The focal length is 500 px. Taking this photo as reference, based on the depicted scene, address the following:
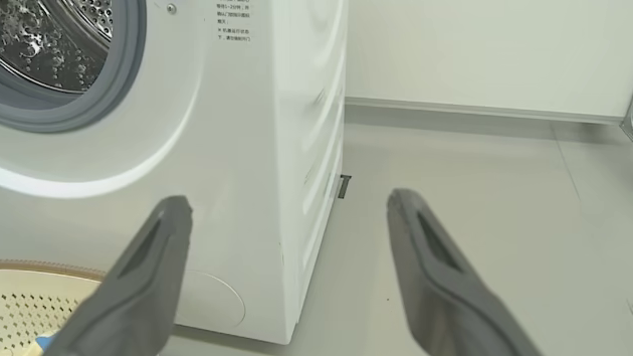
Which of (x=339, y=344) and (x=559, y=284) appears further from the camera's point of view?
(x=559, y=284)

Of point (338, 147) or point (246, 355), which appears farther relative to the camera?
point (338, 147)

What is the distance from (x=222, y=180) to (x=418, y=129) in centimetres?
76.6

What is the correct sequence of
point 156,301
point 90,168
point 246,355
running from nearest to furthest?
1. point 156,301
2. point 90,168
3. point 246,355

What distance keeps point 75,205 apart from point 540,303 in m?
0.645

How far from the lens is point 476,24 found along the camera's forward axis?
1009 millimetres

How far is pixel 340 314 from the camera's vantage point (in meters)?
0.726

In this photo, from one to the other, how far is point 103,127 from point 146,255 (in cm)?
48.6

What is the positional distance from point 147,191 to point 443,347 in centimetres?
49.8

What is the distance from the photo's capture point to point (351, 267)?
804 mm

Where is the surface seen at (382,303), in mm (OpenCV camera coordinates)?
(93, 180, 744)

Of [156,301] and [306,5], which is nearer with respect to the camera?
[156,301]

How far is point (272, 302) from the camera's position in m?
0.602

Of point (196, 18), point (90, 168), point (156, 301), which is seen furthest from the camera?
point (90, 168)

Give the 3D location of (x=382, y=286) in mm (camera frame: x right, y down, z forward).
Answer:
(96, 161, 770)

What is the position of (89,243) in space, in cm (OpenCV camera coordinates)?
(-28.2, 8.2, 61.1)

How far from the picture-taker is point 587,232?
882 mm

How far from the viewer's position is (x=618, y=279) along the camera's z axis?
0.790 m

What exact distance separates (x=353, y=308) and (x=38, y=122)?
480 mm

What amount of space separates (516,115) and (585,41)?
0.199 meters

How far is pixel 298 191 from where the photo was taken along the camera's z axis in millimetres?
566

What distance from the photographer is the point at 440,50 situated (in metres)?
1.048

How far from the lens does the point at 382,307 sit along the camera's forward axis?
0.738 m
